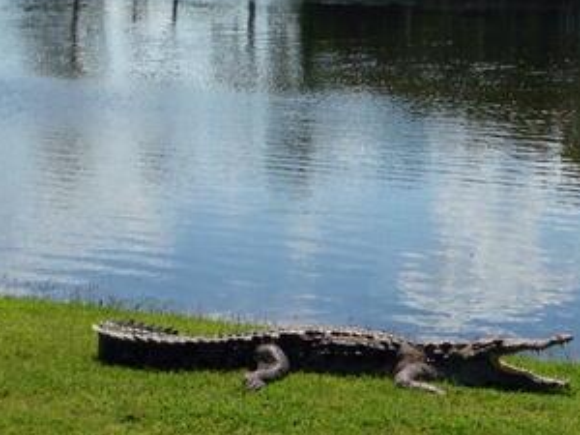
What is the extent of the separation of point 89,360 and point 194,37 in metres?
27.2

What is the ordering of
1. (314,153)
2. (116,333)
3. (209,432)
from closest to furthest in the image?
(209,432) → (116,333) → (314,153)

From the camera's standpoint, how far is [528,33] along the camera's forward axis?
37611mm

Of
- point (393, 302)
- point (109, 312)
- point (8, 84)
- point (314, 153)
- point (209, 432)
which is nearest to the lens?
point (209, 432)

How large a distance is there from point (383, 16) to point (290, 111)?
64.9 feet

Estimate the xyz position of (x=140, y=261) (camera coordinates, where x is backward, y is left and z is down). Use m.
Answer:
(-12.75, 1.41, 0.42)

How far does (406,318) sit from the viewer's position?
11288 millimetres

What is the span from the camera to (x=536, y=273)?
12716 millimetres

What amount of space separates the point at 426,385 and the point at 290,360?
2.81 feet

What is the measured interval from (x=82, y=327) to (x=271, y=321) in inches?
97.8

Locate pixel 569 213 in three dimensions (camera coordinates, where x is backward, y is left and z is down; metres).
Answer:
(-15.24, -3.18, -0.04)

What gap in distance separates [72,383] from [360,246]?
21.7ft

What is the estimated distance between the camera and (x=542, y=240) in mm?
13984

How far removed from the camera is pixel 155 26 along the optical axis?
124 feet

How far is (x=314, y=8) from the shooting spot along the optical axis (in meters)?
44.0

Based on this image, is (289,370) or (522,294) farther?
(522,294)

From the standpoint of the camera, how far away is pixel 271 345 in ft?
26.1

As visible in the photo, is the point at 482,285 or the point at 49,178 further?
the point at 49,178

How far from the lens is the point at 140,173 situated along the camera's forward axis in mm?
16875

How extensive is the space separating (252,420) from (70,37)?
28585 millimetres

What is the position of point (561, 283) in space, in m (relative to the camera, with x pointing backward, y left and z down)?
(-12.39, -2.51, 0.61)

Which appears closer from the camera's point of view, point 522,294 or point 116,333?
point 116,333

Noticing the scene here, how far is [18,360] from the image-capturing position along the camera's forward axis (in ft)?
25.2
